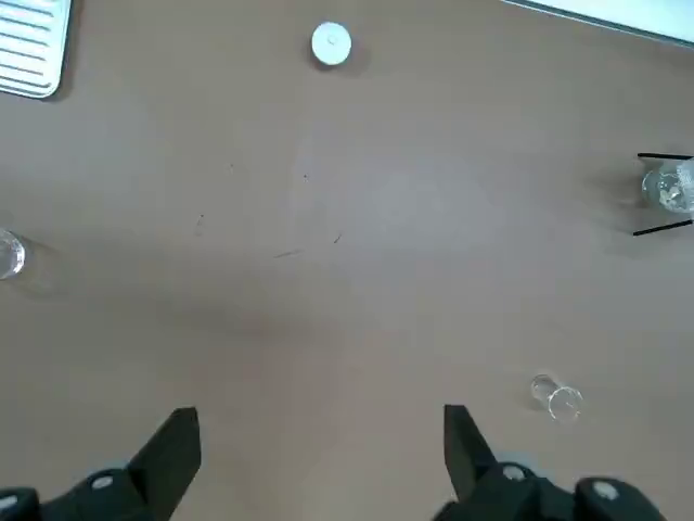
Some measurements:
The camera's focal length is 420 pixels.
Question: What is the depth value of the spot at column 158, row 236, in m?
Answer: 0.589 m

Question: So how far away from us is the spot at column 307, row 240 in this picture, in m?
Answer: 0.600 m

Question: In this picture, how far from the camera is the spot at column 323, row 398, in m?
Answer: 0.620 m

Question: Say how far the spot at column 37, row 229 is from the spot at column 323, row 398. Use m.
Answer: 0.470 m

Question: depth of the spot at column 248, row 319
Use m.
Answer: 0.605 m

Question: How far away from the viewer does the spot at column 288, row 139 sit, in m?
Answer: 0.587 m

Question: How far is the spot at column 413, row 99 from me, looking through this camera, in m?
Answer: 0.591 m

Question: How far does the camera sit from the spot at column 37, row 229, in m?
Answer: 0.581 m

